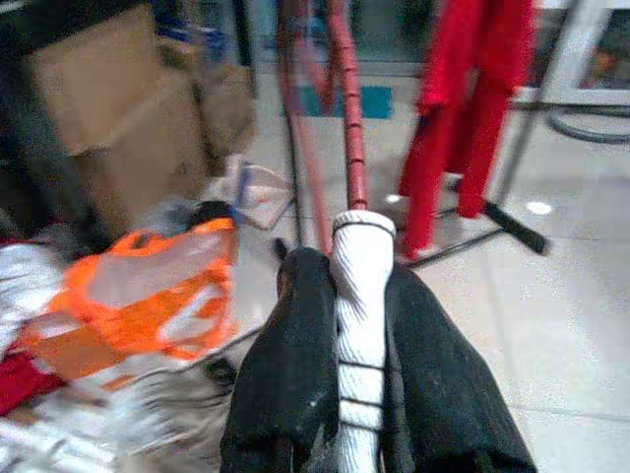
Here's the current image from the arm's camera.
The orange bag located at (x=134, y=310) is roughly 27.7 cm across.
